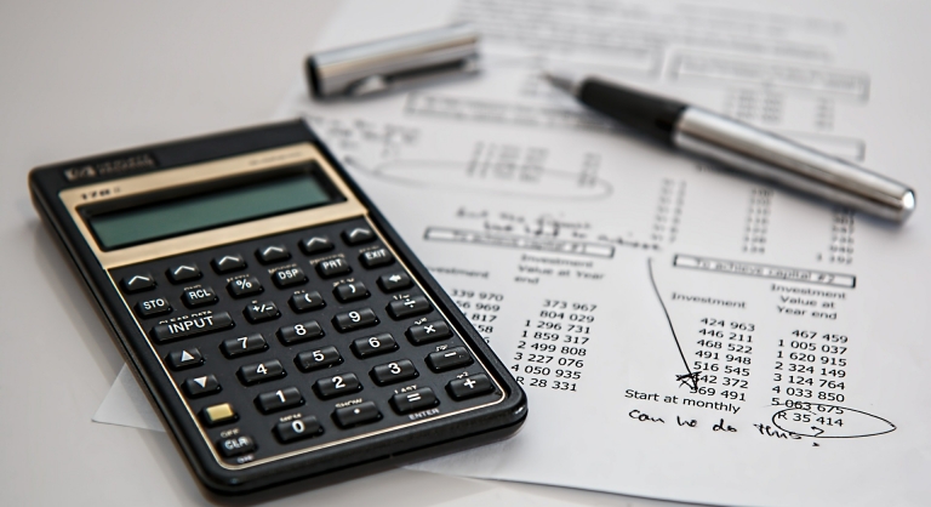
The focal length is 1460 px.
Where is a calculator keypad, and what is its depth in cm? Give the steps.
Location: (301, 342)
Edges: (133, 313), (486, 371)
Size in the image = sqrt((486 - 133)**2 + (371 - 313)**2) = 358 px
Physical size ~ 9.0 cm
Depth = focal length * physical size / size in the image = 1460 * 9.0 / 358 = 36.7 cm
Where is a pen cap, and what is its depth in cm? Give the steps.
Location: (394, 62)
Edges: (307, 79), (478, 45)
Size in the image = sqrt((478 - 307)**2 + (79 - 45)**2) = 174 px
Physical size ~ 6.1 cm
Depth = focal length * physical size / size in the image = 1460 * 6.1 / 174 = 51.2 cm
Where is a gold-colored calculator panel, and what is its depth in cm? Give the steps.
Location: (206, 177)
Edges: (73, 218), (347, 187)
Size in the image = sqrt((347 - 73)**2 + (218 - 187)**2) = 276 px
Physical size ~ 7.8 cm
Depth = focal length * physical size / size in the image = 1460 * 7.8 / 276 = 41.3 cm
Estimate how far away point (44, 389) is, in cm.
37.6
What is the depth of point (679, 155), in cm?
47.3
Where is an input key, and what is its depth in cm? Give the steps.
Location: (190, 326)
Edges: (149, 335), (232, 318)
Size in the image = sqrt((232 - 149)**2 + (335 - 318)**2) = 85 px
Physical size ~ 2.1 cm
Depth = focal length * physical size / size in the image = 1460 * 2.1 / 85 = 36.1 cm
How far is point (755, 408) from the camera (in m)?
0.37
